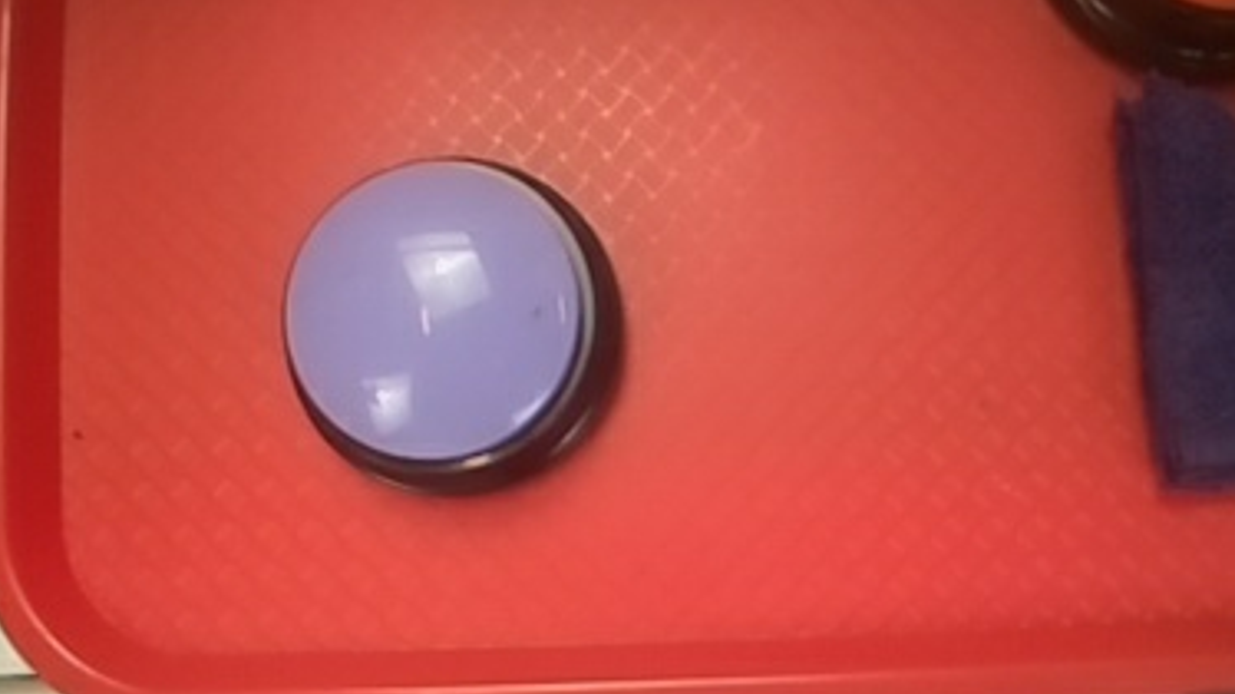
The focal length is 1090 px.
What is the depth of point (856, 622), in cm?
29.7
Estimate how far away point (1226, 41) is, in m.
0.285
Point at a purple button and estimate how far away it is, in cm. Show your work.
Pixel: (454, 302)
Edges: (288, 325), (615, 325)
Size in pixels = 615 − 288 = 327 px
Physical size ≈ 8.1 cm
Distance = focal length × physical size ÷ size in pixels = 1090 × 8.1 ÷ 327 = 27.0 cm
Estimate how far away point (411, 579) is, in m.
0.296
